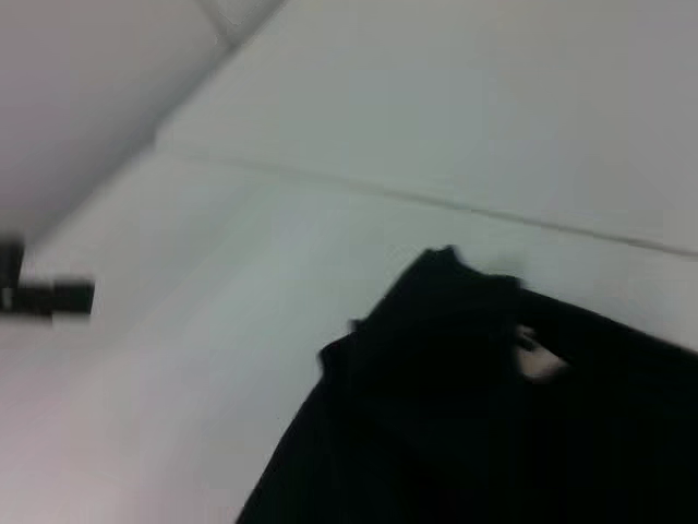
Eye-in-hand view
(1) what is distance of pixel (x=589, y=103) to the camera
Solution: 48.1 centimetres.
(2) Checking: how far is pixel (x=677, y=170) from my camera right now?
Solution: 40.7 centimetres.
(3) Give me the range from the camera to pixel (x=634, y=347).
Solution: 33.5 centimetres.
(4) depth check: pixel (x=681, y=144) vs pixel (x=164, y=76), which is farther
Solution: Pixel (x=164, y=76).
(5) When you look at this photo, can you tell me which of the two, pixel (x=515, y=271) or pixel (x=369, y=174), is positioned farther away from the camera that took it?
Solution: Pixel (x=369, y=174).
